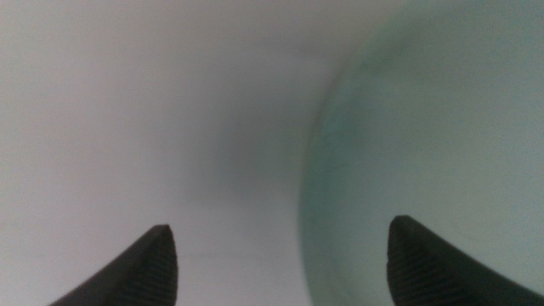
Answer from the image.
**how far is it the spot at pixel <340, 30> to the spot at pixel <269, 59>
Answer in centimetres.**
Roughly 2.9 cm.

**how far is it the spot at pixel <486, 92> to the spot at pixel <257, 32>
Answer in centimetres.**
Roughly 9.6 cm.

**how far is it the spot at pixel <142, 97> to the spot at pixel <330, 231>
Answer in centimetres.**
Roughly 8.7 cm.

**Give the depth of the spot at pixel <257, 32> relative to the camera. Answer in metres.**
Roughly 0.135 m.

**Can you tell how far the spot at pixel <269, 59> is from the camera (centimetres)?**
Roughly 13.8 cm.

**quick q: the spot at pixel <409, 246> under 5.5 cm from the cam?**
No.

